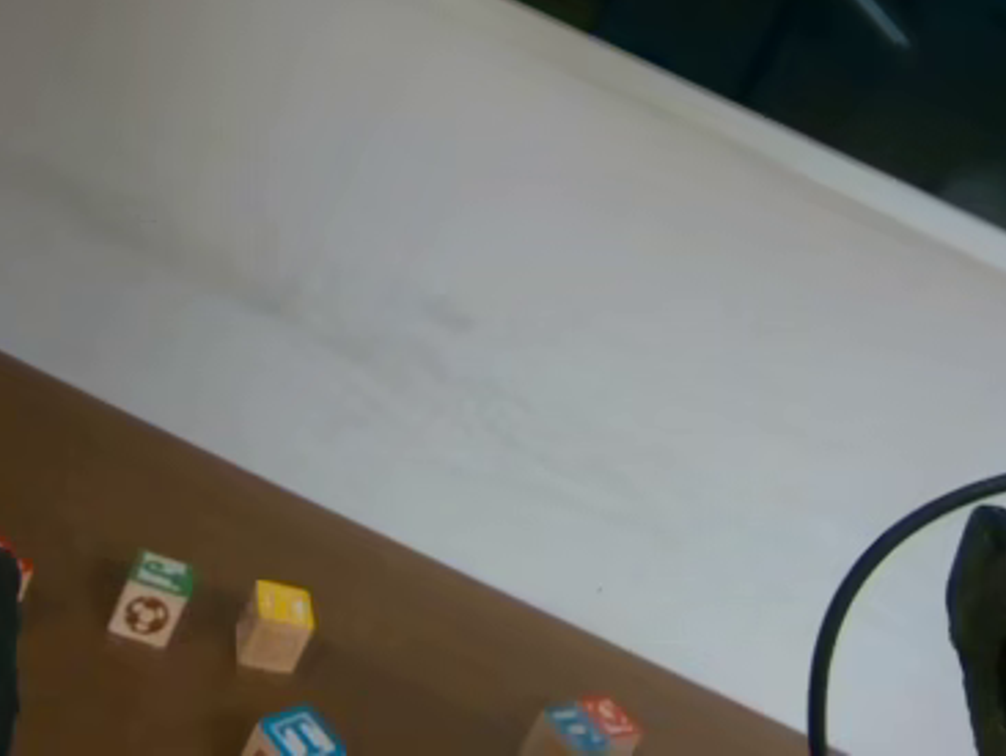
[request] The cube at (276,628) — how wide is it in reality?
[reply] 3.6 centimeters, roughly.
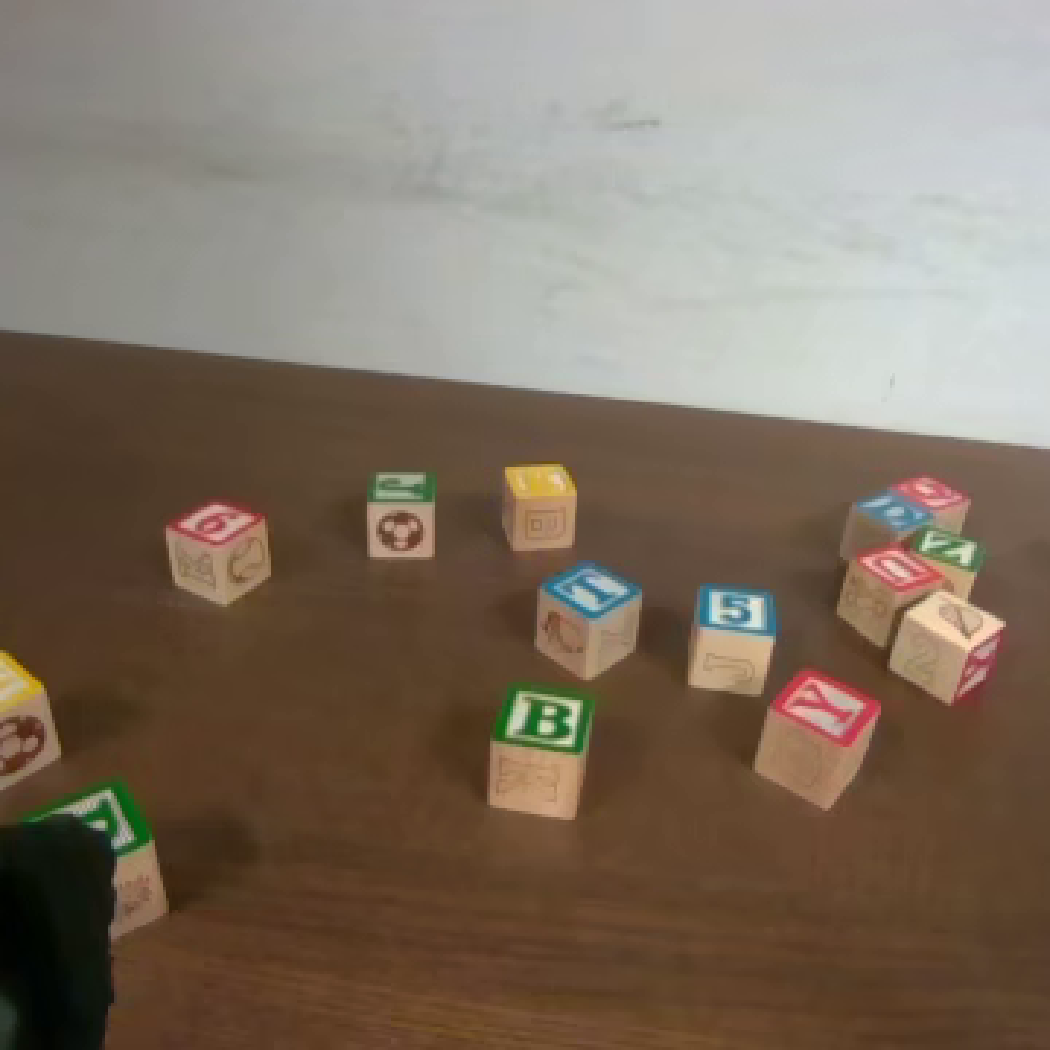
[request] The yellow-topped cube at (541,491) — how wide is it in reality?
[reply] 3.5 centimeters, roughly.
